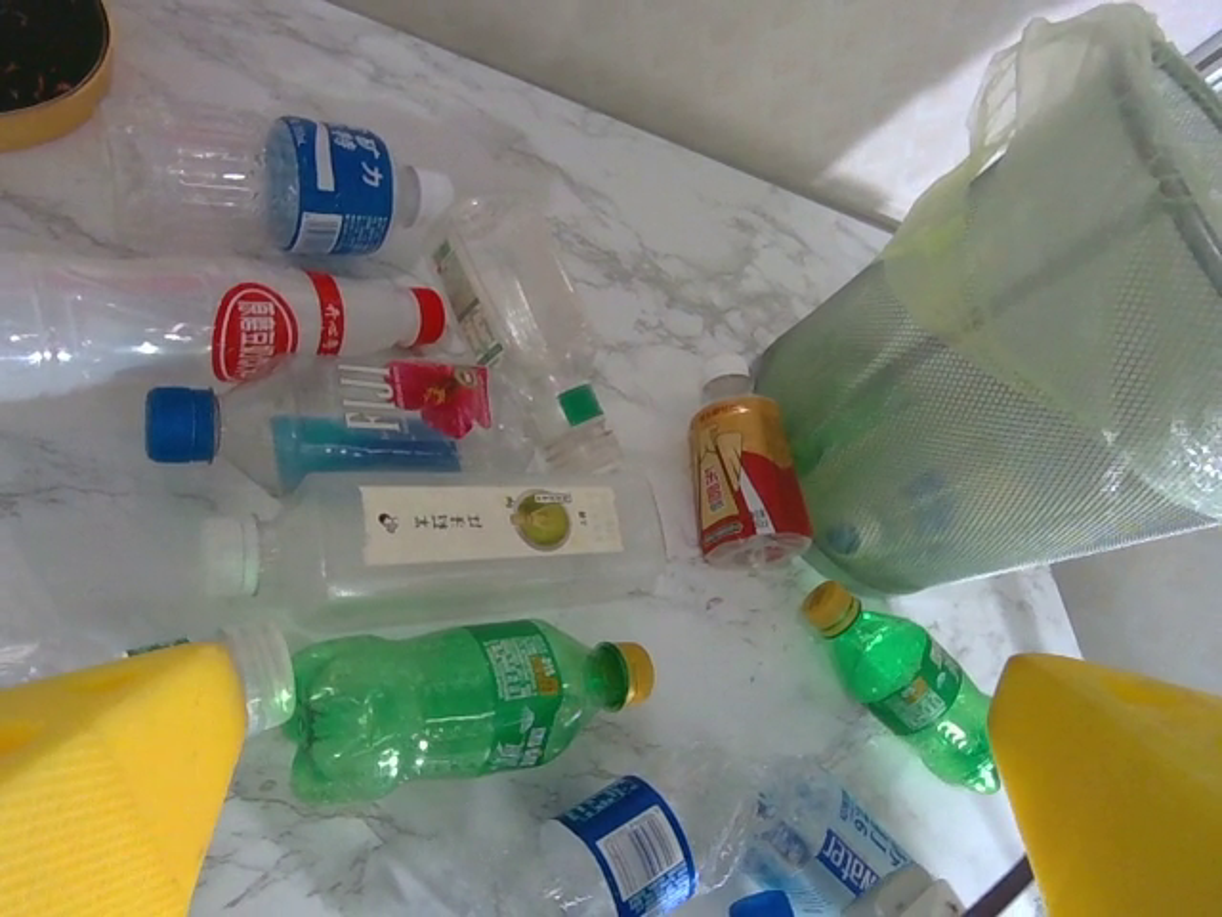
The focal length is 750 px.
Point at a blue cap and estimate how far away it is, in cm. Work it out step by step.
Pixel: (180, 415)
Endpoints: (182, 388), (182, 463)
Size in the image = 463 − 388 = 75 px
Physical size ≈ 2.9 cm
Distance from the camera = focal length × physical size / size in the image = 750 × 2.9 / 75 = 29.0 cm
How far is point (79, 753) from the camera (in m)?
0.069
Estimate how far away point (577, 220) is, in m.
0.523
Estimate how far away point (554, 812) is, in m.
0.348
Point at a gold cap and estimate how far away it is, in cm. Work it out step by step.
Pixel: (829, 606)
Endpoints: (813, 590), (848, 625)
Size in the image = √((848 − 813)² + (625 − 590)²) = 49 px
Physical size ≈ 2.9 cm
Distance from the camera = focal length × physical size / size in the image = 750 × 2.9 / 49 = 44.4 cm
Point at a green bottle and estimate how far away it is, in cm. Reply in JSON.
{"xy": [464, 702], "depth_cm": 28.8}
